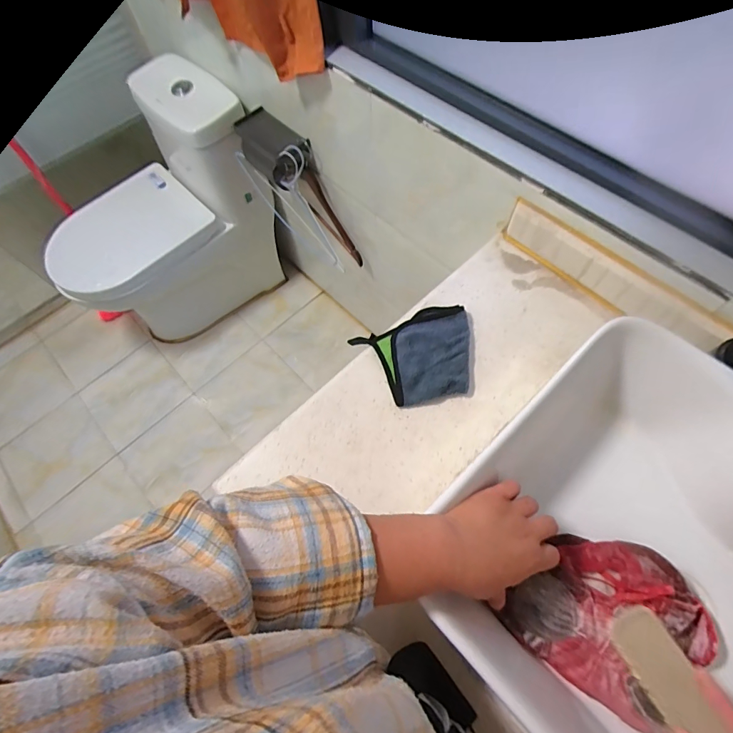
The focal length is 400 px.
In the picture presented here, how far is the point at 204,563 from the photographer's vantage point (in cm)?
23.8

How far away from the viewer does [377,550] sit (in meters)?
0.286

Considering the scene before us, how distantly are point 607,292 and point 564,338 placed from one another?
8.8 cm

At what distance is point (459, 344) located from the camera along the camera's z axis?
21.32 inches

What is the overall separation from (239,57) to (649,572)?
1.211 meters

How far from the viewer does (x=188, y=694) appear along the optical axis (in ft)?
0.564

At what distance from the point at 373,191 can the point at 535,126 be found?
0.375 m

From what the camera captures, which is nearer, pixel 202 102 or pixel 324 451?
pixel 324 451

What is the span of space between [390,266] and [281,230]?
54.7cm

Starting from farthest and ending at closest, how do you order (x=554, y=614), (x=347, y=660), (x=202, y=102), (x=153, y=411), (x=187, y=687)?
(x=153, y=411) > (x=202, y=102) > (x=554, y=614) > (x=347, y=660) > (x=187, y=687)

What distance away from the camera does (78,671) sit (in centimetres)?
15.0

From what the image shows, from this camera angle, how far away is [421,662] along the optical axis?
1.239 feet

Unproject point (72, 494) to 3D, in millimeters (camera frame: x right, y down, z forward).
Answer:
(-896, 390, 1217)

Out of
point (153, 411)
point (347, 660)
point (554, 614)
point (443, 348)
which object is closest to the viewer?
point (347, 660)

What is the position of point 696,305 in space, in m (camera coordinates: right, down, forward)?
(0.405, -0.075, 0.490)

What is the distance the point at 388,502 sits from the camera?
0.480 meters

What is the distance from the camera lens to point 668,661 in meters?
0.333

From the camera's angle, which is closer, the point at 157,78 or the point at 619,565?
the point at 619,565

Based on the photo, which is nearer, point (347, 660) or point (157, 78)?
point (347, 660)

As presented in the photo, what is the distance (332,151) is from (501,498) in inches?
32.39

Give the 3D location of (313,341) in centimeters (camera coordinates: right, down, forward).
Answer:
(-18.9, -9.0, 142.0)

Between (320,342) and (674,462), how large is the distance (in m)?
1.112

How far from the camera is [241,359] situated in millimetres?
1421
